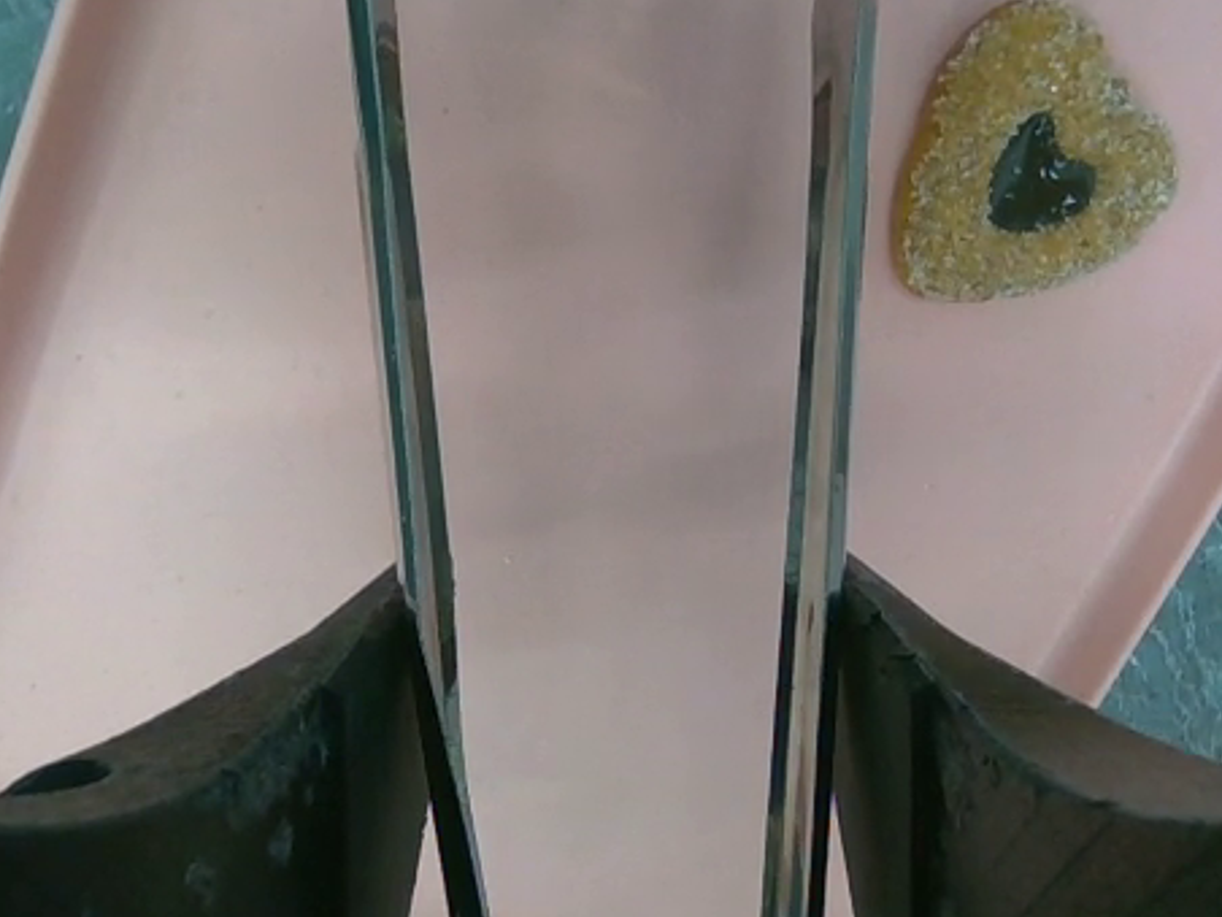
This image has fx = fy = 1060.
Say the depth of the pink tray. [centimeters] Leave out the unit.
17.9

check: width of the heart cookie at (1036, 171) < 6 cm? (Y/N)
Y

